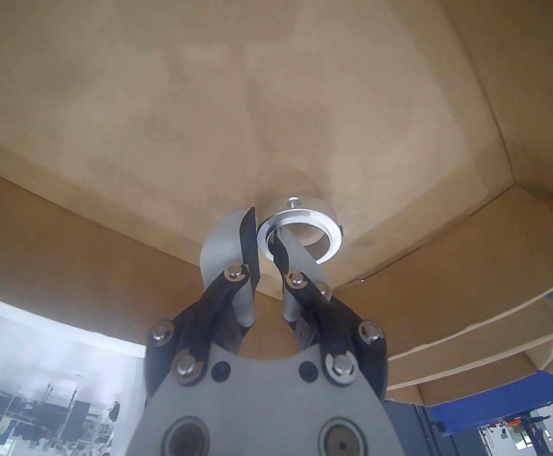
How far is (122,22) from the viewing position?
0.074 meters

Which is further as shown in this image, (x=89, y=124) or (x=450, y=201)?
(x=450, y=201)

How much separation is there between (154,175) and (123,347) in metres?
0.105

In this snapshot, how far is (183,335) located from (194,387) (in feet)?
0.059

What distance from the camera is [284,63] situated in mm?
87

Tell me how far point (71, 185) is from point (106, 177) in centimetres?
2.4

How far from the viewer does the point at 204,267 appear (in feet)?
0.349

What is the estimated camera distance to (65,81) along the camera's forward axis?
0.085 metres

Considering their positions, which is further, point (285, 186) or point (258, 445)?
point (285, 186)

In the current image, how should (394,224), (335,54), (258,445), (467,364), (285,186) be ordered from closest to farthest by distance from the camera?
(258,445), (335,54), (285,186), (394,224), (467,364)

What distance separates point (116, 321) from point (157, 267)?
0.041 m

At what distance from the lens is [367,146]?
0.112 metres

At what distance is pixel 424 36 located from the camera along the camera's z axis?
7.9 cm

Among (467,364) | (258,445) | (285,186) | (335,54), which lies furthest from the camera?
(467,364)

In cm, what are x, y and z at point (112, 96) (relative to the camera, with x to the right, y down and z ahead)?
(-7.2, -6.1, 9.1)

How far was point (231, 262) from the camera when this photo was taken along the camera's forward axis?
0.333 ft

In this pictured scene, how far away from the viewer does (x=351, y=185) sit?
0.127m

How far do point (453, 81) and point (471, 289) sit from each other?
0.391ft

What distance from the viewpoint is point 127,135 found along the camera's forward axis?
0.337ft

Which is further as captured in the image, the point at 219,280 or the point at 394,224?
the point at 394,224

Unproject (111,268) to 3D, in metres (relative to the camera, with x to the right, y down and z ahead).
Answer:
(-0.099, 0.025, 0.128)

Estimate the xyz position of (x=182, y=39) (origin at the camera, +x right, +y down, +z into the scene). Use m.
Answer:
(-0.034, -0.077, 0.080)

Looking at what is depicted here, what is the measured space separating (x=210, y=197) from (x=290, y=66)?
8.0 centimetres
